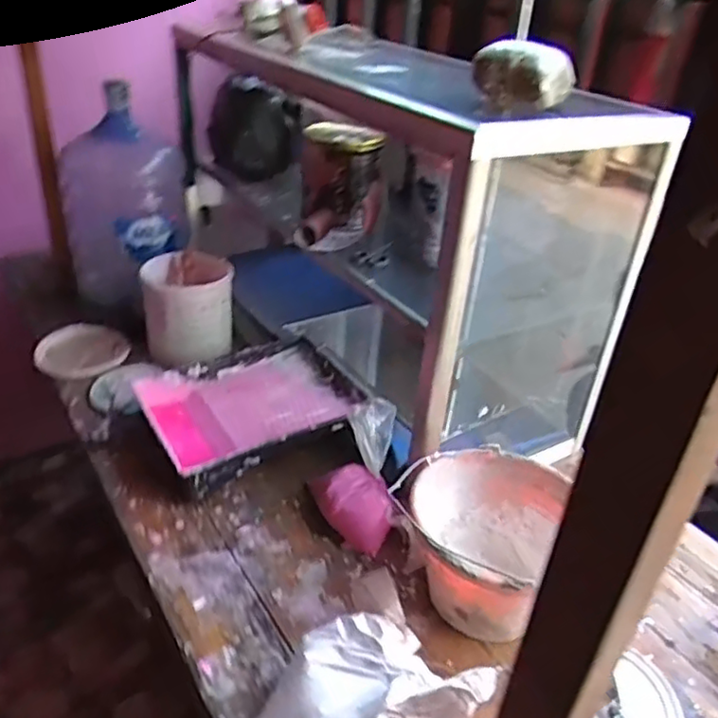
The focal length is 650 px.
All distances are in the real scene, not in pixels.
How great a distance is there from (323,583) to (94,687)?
93.3 centimetres

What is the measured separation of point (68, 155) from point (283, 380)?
2.280 ft

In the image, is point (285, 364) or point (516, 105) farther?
point (285, 364)

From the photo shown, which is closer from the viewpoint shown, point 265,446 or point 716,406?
point 716,406

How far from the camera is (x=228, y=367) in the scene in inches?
49.49

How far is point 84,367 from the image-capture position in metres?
1.341

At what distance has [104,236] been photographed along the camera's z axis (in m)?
1.502

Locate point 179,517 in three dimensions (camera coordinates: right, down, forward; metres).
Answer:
(-0.277, 0.245, 1.010)

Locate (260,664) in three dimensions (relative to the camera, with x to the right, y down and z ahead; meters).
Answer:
(-0.121, 0.378, 0.809)

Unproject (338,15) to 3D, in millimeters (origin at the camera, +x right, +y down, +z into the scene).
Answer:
(-53, -898, 1710)

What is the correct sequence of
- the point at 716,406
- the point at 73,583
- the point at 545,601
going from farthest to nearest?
the point at 73,583 → the point at 545,601 → the point at 716,406

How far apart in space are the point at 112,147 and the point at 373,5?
2.393 feet

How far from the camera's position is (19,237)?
1.845 meters

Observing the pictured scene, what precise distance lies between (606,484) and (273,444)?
0.789m

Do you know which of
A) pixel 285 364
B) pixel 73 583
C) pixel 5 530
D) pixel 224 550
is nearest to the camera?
pixel 224 550

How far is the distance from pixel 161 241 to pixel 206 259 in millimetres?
192

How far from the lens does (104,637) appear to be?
160.5 centimetres

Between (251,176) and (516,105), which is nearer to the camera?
(516,105)

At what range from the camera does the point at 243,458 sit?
104.4cm

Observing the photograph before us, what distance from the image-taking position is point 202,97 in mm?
1455

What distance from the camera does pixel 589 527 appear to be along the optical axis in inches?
13.14

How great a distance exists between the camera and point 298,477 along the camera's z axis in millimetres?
1106

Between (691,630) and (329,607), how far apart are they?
50.4 cm
